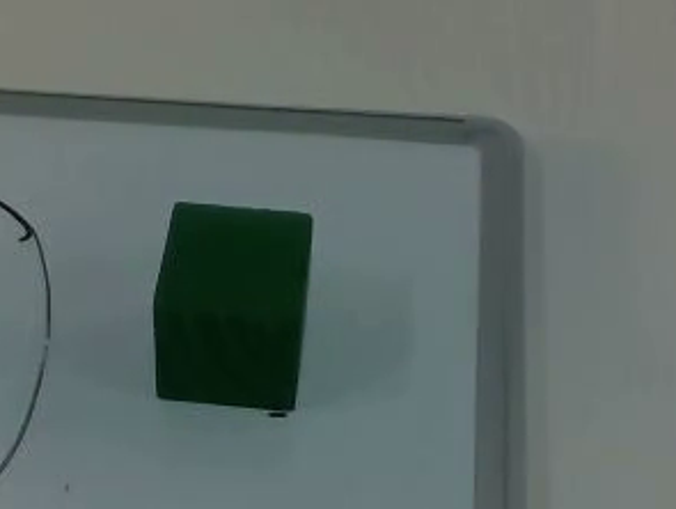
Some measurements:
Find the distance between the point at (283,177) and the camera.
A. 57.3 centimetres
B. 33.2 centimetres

A. 57.3 centimetres

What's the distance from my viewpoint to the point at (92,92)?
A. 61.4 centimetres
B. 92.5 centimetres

A. 61.4 centimetres

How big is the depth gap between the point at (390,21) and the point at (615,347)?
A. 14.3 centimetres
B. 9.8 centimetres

A. 14.3 centimetres

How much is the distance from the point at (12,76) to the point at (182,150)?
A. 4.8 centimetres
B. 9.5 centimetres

B. 9.5 centimetres

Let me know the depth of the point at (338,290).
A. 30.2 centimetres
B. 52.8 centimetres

B. 52.8 centimetres

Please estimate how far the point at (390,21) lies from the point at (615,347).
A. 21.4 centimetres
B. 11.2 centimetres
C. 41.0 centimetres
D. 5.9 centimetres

A. 21.4 centimetres

